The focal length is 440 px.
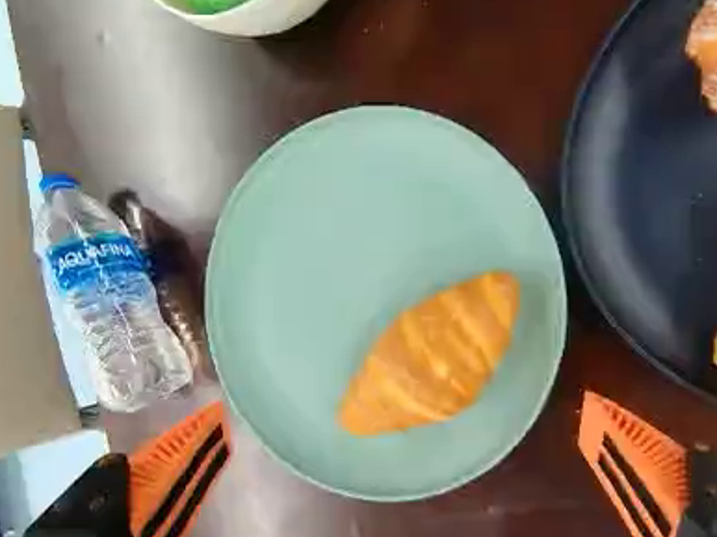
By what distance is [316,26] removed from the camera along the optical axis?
33.2 centimetres

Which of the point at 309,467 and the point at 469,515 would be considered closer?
the point at 469,515

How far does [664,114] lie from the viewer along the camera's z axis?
22.8 cm

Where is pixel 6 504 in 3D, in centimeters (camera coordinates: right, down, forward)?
(-137.7, 92.9, 179.4)

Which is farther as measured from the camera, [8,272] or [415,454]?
[8,272]

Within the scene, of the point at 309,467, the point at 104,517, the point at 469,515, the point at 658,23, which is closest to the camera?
the point at 104,517

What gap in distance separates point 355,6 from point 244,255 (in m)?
0.187

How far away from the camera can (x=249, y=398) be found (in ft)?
1.089

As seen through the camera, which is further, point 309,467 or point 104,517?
point 309,467

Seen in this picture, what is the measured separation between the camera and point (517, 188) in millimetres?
252

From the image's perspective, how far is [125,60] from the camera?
41.3cm

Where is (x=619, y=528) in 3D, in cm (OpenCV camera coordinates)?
(15.4, 15.3, 23.2)

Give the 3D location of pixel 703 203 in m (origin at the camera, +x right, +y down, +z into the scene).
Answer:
(0.182, -0.035, 0.220)

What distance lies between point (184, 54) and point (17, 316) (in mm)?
466

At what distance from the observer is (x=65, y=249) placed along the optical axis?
353 mm

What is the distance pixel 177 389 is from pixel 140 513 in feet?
0.833

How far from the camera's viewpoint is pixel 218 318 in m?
0.344

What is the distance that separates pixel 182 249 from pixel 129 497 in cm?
28.3

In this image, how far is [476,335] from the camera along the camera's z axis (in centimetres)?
24.1

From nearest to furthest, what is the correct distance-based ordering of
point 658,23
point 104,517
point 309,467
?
point 104,517 < point 658,23 < point 309,467

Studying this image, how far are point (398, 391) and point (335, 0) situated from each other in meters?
0.265

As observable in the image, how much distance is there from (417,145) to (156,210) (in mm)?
234

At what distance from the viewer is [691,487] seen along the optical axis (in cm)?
10.5
